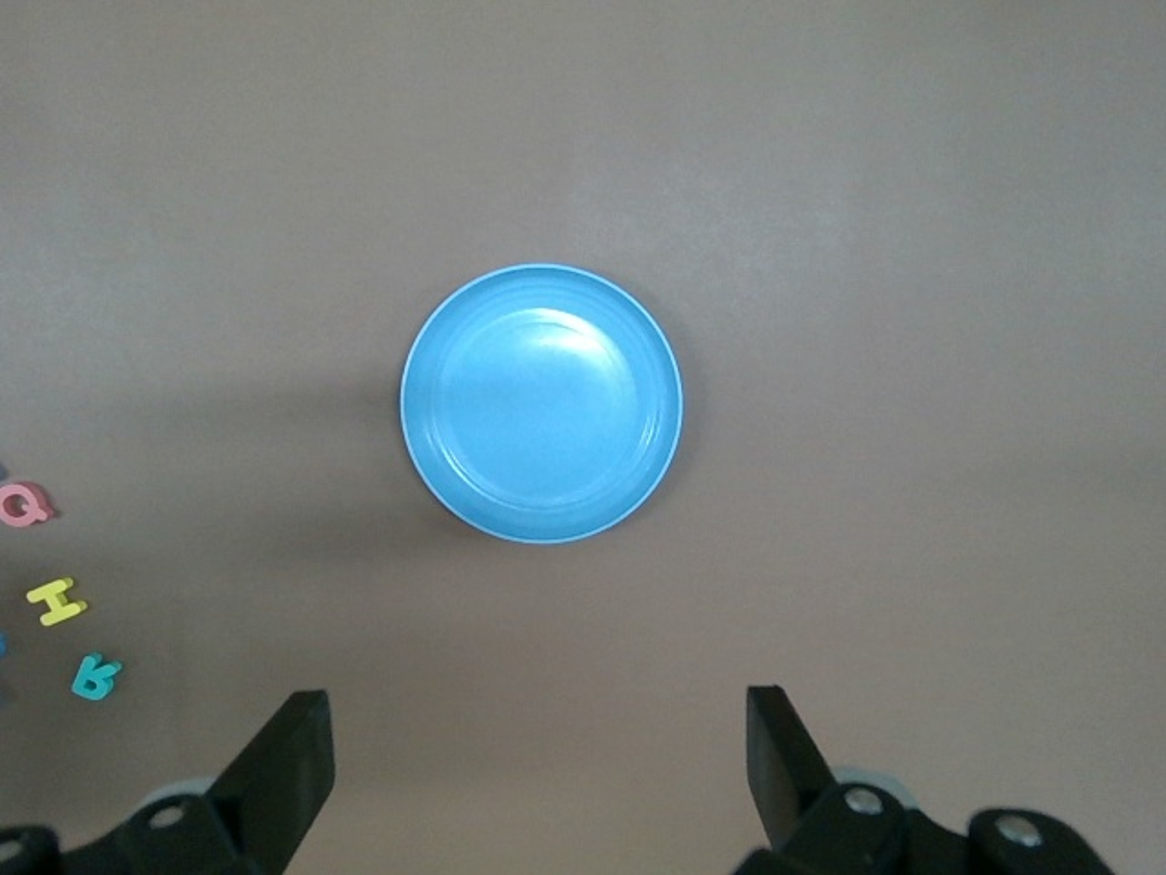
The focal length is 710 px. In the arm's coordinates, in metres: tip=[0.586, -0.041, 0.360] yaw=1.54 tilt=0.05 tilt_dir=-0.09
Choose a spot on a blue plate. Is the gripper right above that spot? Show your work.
Blue plate: pixel (540, 403)
Where the gripper would land: (568, 441)
Offset right in the image ≈ -0.021 m
Offset up in the image ≈ 0.027 m
Image right, in the arm's axes = (cos(yaw), sin(yaw)) = (cos(1.54), sin(1.54)) = (0.031, 1.000)
Image up, in the arm's axes = (-sin(yaw), cos(yaw)) = (-1.000, 0.031)
Move = offset right × image right + offset up × image up = -0.021 × (0.031, 1.000) + 0.027 × (-1.000, 0.031) = (-0.028, -0.020) m
Goal = tip + move = (0.586, -0.041) + (-0.028, -0.020) = (0.558, -0.061) m
Length of the move = √((-0.028)² + (-0.020)²) = 0.034 m
Lined up (within 0.02 m)? 0.034 ≥ 0.02, so no
